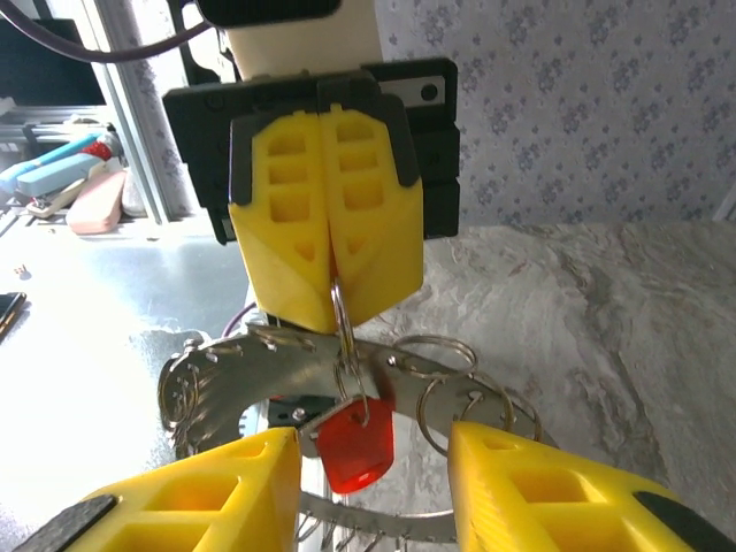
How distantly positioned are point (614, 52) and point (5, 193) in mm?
1017

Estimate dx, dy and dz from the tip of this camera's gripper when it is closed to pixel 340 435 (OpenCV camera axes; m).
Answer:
(-0.009, 0.008, 0.028)

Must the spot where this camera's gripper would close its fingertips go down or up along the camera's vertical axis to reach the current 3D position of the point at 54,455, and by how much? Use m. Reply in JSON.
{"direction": "down", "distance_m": 0.143}

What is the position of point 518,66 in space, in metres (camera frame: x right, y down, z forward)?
(0.213, -0.302, 0.640)

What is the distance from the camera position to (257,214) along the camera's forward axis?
4.35 inches

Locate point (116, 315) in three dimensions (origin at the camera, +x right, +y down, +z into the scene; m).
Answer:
(-0.332, 0.051, 0.586)

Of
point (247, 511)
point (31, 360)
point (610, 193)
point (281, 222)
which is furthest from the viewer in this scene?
point (610, 193)

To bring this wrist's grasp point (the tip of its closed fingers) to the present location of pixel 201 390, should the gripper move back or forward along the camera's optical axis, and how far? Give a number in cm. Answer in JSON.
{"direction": "forward", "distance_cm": 1.9}

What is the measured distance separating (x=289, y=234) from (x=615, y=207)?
0.853m

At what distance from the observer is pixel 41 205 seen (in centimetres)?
75.7

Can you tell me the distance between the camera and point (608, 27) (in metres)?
0.613

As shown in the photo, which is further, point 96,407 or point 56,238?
point 56,238

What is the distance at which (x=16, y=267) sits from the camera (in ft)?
2.143

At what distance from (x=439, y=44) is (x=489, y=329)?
0.394m

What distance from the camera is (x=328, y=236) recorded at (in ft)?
0.356

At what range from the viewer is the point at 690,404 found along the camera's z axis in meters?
0.490

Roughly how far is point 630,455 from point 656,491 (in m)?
0.463

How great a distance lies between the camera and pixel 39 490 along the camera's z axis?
416 millimetres

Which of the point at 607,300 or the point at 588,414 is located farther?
the point at 607,300

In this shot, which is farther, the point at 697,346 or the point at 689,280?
the point at 689,280

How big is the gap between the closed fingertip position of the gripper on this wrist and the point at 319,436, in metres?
0.032

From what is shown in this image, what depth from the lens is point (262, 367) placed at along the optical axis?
0.111 metres

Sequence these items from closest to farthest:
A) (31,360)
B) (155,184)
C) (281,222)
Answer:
(281,222) < (31,360) < (155,184)

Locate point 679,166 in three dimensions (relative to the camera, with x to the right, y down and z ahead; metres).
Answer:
(0.533, -0.190, 0.765)

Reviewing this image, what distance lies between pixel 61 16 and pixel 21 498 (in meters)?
0.667

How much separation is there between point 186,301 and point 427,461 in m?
0.375

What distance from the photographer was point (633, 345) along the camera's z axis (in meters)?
0.553
